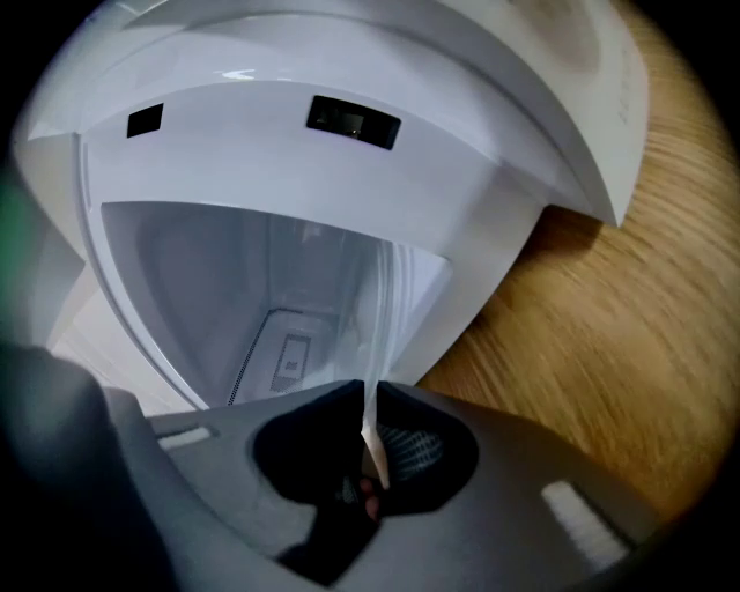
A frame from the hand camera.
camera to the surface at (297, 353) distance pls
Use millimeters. approximately 329 mm
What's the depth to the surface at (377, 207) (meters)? approximately 0.05 m
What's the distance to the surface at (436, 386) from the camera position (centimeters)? approximately 12 cm
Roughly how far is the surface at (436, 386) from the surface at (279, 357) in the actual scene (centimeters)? approximately 30 cm
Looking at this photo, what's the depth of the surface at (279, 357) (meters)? approximately 0.30 m
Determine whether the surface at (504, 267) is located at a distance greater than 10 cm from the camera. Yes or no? no
